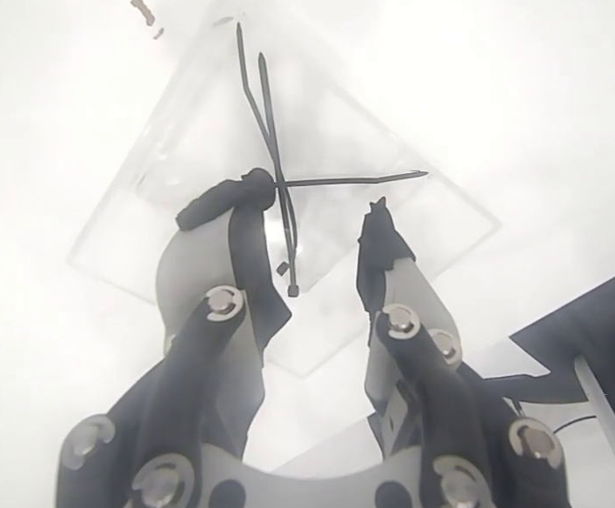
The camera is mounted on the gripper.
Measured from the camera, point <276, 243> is 16.7 cm away.
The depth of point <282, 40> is 11.7 cm.
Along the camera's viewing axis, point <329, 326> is 19.8 cm out.
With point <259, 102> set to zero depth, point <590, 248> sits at 3.4 cm.
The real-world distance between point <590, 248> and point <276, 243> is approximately 13.5 cm.
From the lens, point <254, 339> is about 9.4 cm away.
